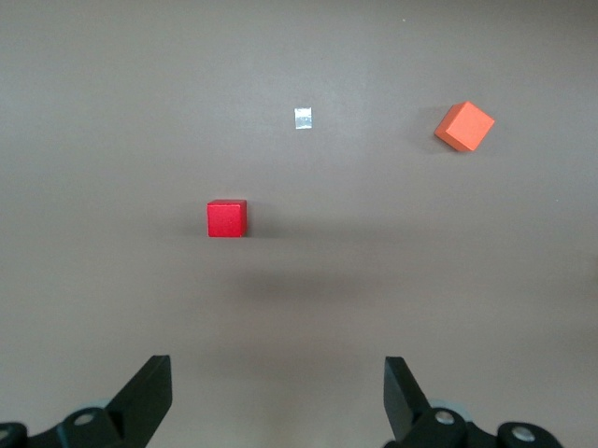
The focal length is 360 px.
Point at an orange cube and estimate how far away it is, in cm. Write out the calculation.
Location: (464, 126)
Edges: (446, 114), (482, 140)
Size in pixels = sqrt((482 - 446)**2 + (140 - 114)**2) = 44 px
Actual size ~ 6.3 cm
Distance from the camera = focal length * actual size / size in pixels = 360 * 6.3 / 44 = 51.5 cm
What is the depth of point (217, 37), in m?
0.514
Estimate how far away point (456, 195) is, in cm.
55.6
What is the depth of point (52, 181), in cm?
55.6
